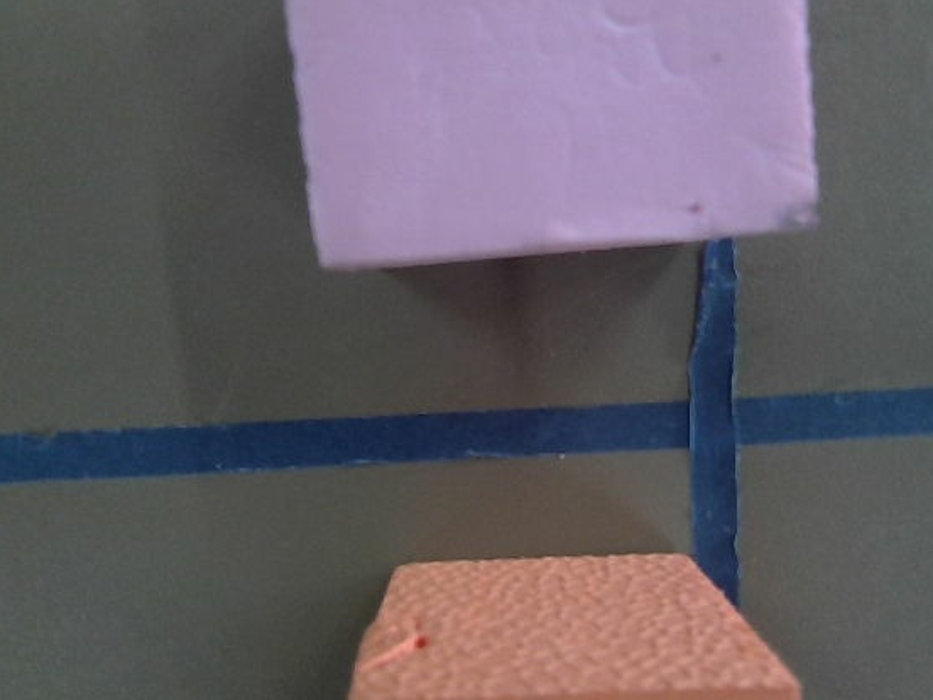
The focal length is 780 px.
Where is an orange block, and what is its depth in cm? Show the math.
Position in the image: (555, 653)
Edge pixels: (359, 654), (773, 654)
Size in pixels = 773 − 359 = 414 px
Actual size ≈ 5.9 cm
Distance = focal length × actual size ÷ size in pixels = 780 × 5.9 ÷ 414 = 11.1 cm
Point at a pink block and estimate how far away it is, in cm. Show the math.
Position in the image: (509, 98)
Edge pixels: (300, 106), (808, 76)
Size in pixels = √((808 − 300)² + (106 − 76)²) = 509 px
Actual size ≈ 6.2 cm
Distance = focal length × actual size ÷ size in pixels = 780 × 6.2 ÷ 509 = 9.5 cm
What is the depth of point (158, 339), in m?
0.15
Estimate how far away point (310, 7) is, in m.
0.09
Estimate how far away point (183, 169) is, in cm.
15.2
